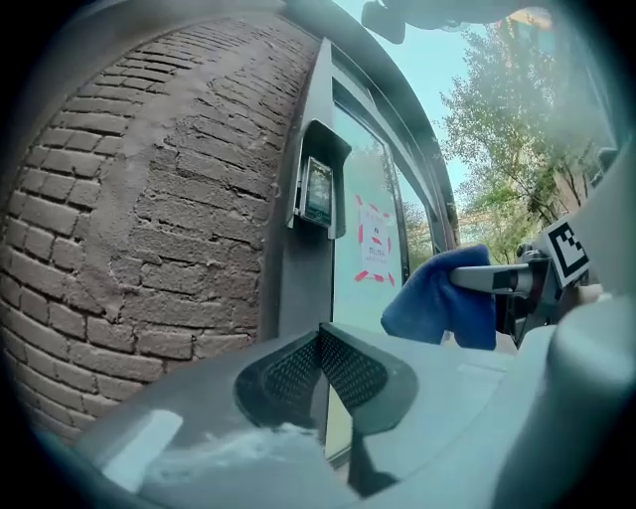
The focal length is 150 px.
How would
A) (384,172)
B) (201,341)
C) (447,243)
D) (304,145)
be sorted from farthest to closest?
(447,243) → (384,172) → (304,145) → (201,341)

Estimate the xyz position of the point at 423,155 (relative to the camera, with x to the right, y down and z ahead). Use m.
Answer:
(2.528, -2.336, 2.819)

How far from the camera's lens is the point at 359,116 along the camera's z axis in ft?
3.482

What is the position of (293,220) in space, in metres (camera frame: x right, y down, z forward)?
(-0.051, -0.063, 0.290)

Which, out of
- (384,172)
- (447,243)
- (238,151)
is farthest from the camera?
(447,243)

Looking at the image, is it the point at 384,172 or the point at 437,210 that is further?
the point at 437,210

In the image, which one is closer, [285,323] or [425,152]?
[285,323]

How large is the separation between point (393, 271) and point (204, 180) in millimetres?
991

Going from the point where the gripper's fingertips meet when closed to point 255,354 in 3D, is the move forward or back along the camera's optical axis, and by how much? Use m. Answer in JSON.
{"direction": "back", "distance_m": 0.040}

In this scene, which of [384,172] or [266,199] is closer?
[266,199]

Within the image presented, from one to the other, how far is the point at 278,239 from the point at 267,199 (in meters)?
0.165

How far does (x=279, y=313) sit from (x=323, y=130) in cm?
40.0

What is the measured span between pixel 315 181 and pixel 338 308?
18.67 inches

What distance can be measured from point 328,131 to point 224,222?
0.321 metres

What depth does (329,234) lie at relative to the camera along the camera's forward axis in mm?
341

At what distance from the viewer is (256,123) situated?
1.258 feet

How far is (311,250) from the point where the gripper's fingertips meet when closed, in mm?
207

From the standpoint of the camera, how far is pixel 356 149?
0.903m

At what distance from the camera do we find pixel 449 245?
270.2 cm

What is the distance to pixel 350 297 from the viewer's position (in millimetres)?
626

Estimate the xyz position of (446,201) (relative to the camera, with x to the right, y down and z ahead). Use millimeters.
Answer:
(3499, -1394, 3272)

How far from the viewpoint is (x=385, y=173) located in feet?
3.610

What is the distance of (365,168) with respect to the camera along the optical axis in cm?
91.1

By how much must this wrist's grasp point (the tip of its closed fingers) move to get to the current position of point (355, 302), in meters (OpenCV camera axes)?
(0.153, 0.174, 0.531)

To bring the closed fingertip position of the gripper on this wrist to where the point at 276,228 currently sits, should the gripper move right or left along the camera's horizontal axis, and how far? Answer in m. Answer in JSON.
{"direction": "left", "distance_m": 0.099}

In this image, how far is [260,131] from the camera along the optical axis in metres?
0.391

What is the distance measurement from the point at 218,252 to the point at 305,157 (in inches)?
11.26
